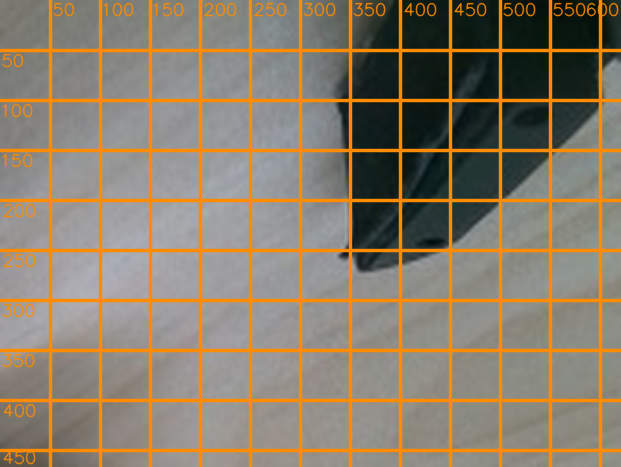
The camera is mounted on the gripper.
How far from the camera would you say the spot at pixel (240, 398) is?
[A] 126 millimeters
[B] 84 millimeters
[A]
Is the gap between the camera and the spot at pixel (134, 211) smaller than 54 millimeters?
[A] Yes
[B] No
[B]
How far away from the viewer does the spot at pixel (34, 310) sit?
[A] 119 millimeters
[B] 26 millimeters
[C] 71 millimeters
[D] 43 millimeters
[A]
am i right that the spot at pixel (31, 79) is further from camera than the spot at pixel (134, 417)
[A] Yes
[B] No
[B]
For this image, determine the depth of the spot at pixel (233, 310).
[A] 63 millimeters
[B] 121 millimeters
[B]
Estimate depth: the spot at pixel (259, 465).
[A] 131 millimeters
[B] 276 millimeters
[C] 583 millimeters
[A]
